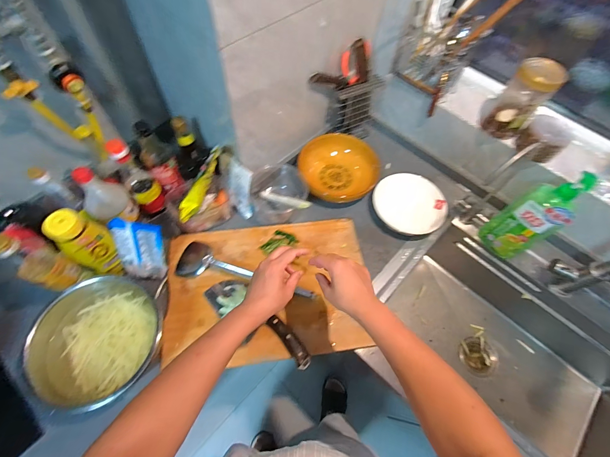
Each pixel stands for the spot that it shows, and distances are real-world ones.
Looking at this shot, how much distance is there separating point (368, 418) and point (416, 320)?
0.573 meters

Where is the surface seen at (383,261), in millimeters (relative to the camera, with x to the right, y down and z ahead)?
(209, 87, 781)

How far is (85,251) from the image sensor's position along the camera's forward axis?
0.597m

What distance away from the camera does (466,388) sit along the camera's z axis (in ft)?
1.143

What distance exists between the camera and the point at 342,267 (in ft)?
1.588

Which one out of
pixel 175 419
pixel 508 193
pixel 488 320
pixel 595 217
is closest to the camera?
pixel 175 419

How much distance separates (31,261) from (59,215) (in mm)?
105

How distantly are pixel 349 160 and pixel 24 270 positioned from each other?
77.5 centimetres

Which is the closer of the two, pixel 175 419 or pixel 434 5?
pixel 175 419

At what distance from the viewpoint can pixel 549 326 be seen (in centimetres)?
112.5

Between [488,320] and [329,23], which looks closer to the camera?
[329,23]

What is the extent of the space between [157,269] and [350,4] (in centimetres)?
73.5

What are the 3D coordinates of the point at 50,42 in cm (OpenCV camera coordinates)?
(-47.8, -35.0, 55.5)

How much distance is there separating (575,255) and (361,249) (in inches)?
22.06

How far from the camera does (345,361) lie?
1.314 meters

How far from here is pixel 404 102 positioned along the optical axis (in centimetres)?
88.0

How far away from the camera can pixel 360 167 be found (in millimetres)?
863

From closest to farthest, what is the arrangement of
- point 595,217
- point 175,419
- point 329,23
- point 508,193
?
point 175,419 → point 329,23 → point 595,217 → point 508,193

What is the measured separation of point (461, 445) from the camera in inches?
12.23

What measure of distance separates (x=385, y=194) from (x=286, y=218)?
293mm

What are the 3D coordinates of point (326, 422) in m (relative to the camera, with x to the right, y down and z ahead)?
(0.059, 0.531, 0.809)

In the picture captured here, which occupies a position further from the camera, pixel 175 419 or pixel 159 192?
pixel 159 192

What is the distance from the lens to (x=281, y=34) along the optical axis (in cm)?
56.3
